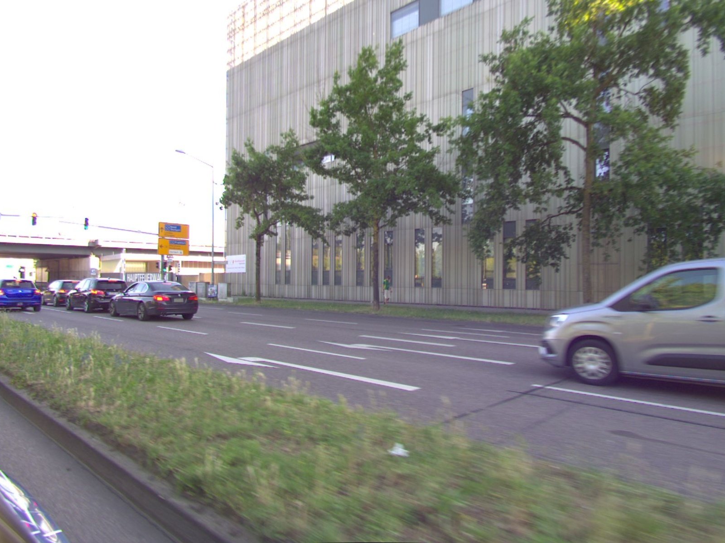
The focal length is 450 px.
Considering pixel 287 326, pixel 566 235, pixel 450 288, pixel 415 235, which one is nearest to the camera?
pixel 287 326

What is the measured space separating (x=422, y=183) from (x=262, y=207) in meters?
13.6

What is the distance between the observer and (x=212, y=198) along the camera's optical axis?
32.6 m

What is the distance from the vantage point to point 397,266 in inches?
1173

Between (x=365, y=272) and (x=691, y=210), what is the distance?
19.9 meters

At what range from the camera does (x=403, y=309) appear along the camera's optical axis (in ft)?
80.0

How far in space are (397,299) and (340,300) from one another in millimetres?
5453

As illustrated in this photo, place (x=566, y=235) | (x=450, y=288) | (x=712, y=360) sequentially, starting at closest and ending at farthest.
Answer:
1. (x=712, y=360)
2. (x=566, y=235)
3. (x=450, y=288)

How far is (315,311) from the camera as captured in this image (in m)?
23.1

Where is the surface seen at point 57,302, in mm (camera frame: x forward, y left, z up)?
(24710, 16325, -1629)

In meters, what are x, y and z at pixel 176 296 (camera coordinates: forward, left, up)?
(16.41, 6.64, -0.88)

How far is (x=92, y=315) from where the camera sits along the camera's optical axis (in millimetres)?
20340

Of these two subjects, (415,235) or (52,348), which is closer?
(52,348)

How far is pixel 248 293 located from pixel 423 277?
19404mm

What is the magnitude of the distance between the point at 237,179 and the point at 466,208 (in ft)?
43.9

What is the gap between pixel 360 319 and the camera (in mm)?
20609

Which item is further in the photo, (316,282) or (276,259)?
(276,259)

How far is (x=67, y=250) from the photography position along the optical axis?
68.1m

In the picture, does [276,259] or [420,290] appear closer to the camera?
[420,290]

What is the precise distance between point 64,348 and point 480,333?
35.5 ft

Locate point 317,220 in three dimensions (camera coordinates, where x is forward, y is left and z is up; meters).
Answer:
(28.94, 2.85, 3.19)

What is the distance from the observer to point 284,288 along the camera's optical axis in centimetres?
3785

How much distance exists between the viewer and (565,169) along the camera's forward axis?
61.2 feet
